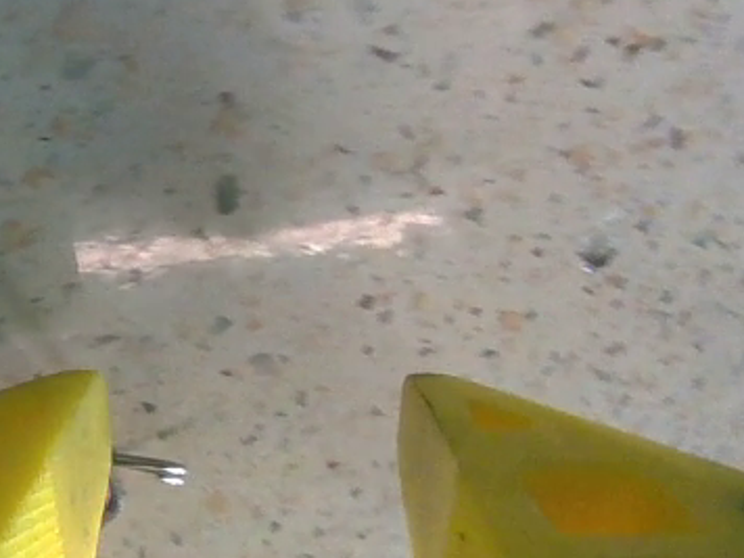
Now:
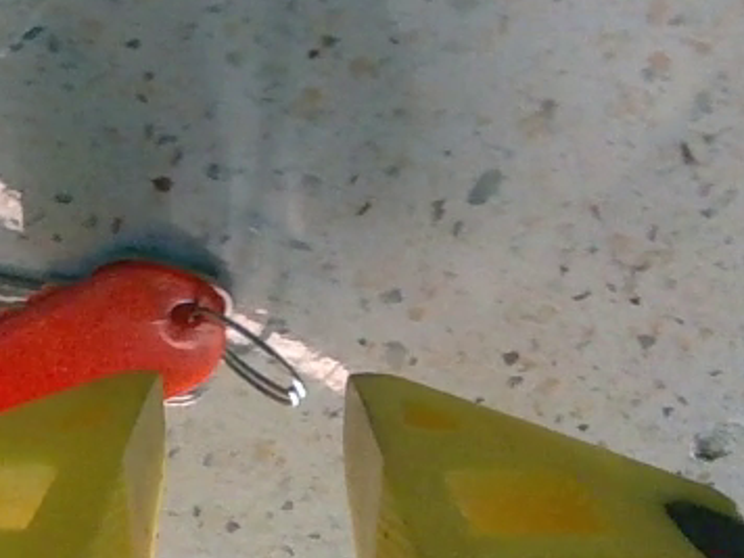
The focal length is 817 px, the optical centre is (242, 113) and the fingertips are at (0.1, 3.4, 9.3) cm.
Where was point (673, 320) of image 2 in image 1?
[485, 181]
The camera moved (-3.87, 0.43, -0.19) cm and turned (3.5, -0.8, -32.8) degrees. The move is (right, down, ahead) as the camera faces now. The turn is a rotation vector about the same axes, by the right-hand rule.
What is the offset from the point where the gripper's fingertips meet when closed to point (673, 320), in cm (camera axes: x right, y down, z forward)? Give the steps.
In image 1: (485, 181)
Lens distortion: small
Corrected for the turn = (485, 181) rotated by (-3.5, 0.8, 32.8) degrees = (409, 356)
Shift in x = 409 − 673 = -264 px
Pixels from centre = 409 − 242 = 167 px
Depth = (focal length × move right − pixels from centre × move ahead) / shift = (817 × (-3.87) − 167 × (-0.19)) / (-264) = (-3161.79 − (-31.73)) / (-264) = -3130.06 / (-264) = 11.9 cm
Right of the camera = (x − centre x) × depth / focal length = (673 − 242) × 11.9 / 817 = 6.3 cm
Down from the camera = (y − centre y) × depth / focal length = (320 − 113) × 11.9 / 817 = 3.0 cm
Offset = (right, down, depth) − fingertips = (6.3, 3.0, 11.9) − (0.1, 3.4, 9.3) = (6.2, -0.4, 2.6) cm
Between the fingers? no
